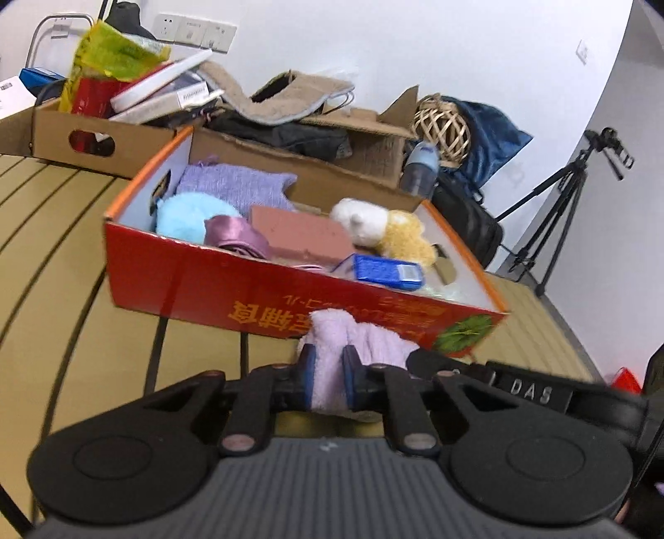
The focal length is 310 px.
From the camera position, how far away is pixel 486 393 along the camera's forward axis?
79 millimetres

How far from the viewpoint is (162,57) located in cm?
34.5

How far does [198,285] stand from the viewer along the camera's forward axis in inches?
6.99

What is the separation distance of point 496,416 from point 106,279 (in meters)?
0.251

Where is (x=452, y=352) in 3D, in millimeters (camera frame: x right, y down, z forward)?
(120, 74, 280)

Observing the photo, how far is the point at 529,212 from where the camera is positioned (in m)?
1.167

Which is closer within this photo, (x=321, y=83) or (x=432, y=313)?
(x=432, y=313)

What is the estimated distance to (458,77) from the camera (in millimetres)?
798

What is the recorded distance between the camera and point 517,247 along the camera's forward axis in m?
1.295

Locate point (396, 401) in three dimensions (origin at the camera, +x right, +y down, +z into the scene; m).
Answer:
(0.018, 0.034, 0.078)

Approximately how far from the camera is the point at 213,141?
32.7 cm

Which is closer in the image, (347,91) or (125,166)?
(125,166)

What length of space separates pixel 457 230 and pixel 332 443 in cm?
51.3

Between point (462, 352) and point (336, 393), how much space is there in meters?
0.200

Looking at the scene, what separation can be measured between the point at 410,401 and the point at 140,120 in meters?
0.375

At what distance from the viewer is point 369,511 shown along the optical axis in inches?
1.58

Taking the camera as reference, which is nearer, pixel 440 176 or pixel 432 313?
pixel 432 313

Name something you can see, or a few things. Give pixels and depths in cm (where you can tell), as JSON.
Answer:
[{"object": "tripod", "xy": [556, 207], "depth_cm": 83.0}, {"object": "brown cardboard box", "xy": [50, 133]}, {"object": "yellow-green bag", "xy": [112, 50]}, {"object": "wicker ball", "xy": [442, 127], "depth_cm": 75.7}, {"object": "water bottle", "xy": [419, 170]}]
